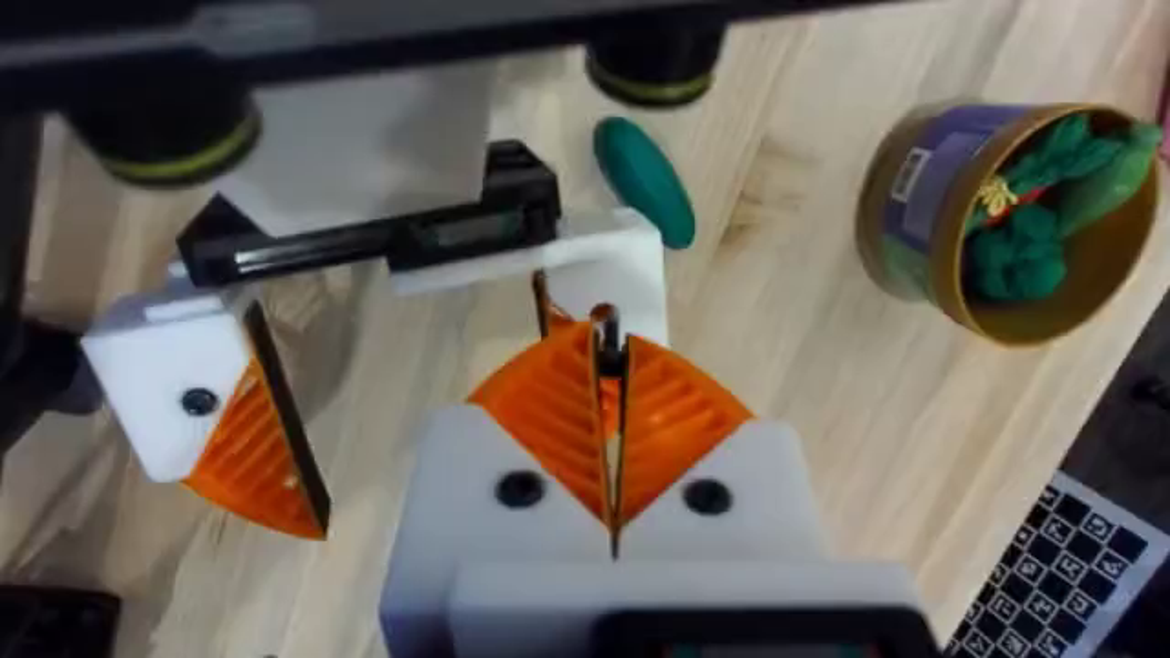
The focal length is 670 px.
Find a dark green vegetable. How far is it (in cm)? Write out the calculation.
Location: (644, 176)
Endpoints: (600, 121), (692, 243)
Span in pixels = √((692 − 600)² + (243 − 121)²) = 153 px
Actual span ≈ 8.9 cm
Distance from the camera = focal length × actual span ÷ span in pixels = 670 × 8.9 ÷ 153 = 39.0 cm
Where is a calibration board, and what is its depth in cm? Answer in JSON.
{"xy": [1079, 567], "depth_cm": 136.1}
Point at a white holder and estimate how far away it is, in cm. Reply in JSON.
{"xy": [613, 258], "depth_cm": 21.3}
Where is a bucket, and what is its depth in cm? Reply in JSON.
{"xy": [924, 191], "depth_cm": 38.9}
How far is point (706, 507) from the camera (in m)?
0.133
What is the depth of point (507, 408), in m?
0.167
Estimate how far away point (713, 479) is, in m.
0.137
